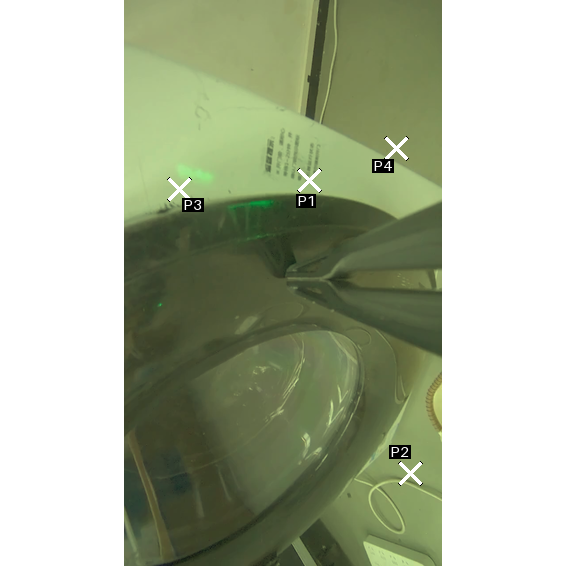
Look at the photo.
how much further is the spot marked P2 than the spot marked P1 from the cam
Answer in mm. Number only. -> 397
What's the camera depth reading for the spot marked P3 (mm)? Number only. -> 122
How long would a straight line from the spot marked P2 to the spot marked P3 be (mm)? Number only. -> 830
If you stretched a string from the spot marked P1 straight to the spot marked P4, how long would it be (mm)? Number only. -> 541
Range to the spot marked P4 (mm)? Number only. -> 546
